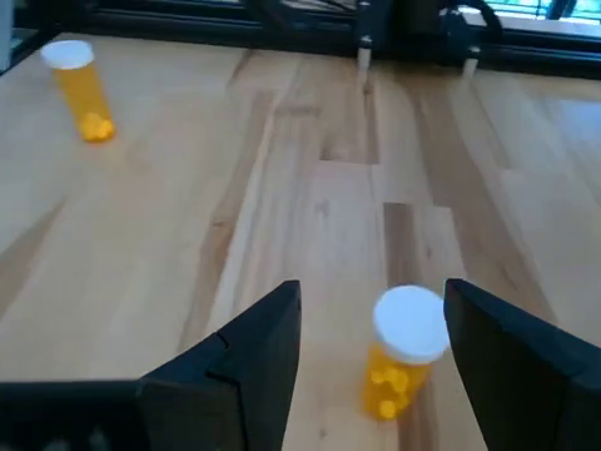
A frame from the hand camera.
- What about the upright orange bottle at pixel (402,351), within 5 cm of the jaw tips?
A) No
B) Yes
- B
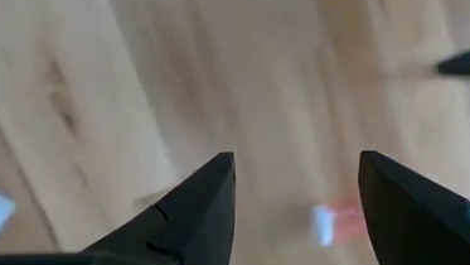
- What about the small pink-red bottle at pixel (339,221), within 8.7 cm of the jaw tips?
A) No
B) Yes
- A
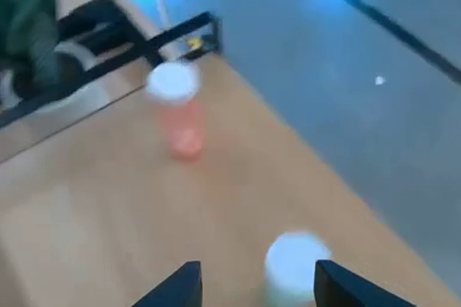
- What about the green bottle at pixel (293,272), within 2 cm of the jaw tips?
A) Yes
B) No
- B
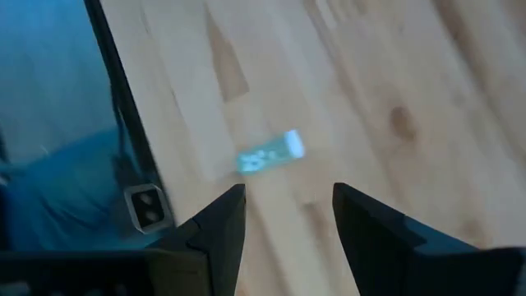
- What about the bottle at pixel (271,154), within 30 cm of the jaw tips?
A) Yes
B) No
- A
